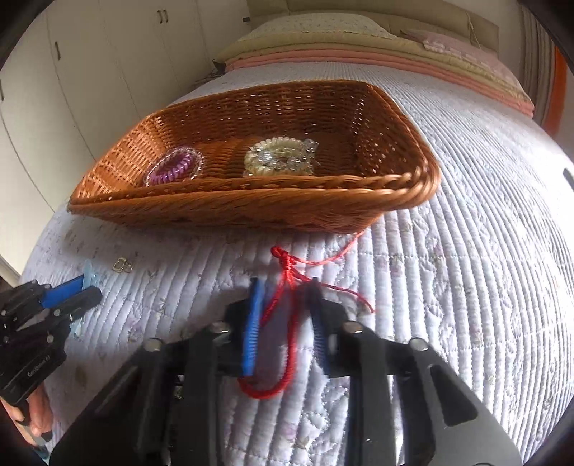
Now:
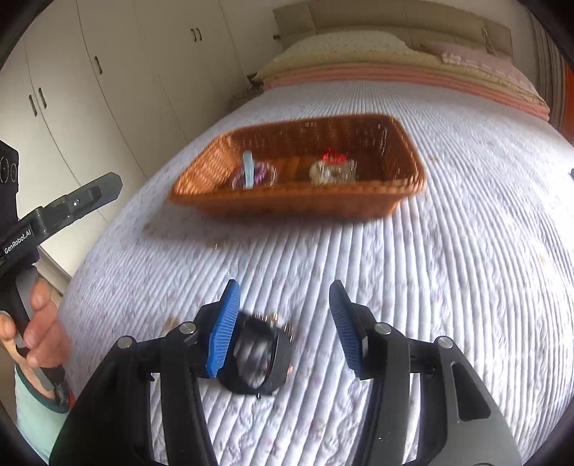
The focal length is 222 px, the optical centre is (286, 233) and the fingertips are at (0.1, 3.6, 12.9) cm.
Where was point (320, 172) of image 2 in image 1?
[259, 160]
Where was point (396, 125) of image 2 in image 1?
[379, 93]
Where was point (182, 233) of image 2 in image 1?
[93, 248]
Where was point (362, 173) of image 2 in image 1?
[325, 161]
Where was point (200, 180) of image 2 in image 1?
[112, 175]
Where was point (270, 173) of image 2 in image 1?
[195, 163]
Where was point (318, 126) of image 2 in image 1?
[268, 96]
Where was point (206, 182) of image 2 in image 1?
[121, 178]
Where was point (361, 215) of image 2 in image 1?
[322, 227]
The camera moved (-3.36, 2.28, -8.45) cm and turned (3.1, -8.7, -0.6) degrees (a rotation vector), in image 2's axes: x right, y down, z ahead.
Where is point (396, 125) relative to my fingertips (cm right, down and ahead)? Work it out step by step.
Same point in image 1: (379, 93)
Lens distortion: too large to triangulate
Depth ≈ 23.3 cm
Right of the camera ≈ 14.1 cm
Down from the camera ≈ -13.8 cm
From the fingertips = (right, down, depth) - fingertips = (14.1, -13.8, 23.3) - (0.1, 3.6, 12.9) = (14.0, -17.4, 10.4) cm
Between the fingers? no
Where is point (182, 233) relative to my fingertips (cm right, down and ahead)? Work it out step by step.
Same point in image 1: (93, 248)
Lens distortion: too large to triangulate
Depth ≈ 28.5 cm
Right of the camera ≈ -14.5 cm
Down from the camera ≈ 0.0 cm
From the fingertips = (right, down, depth) - fingertips = (-14.5, 0.0, 28.5) - (0.1, 3.6, 12.9) = (-14.6, -3.6, 15.6) cm
Between the fingers? no
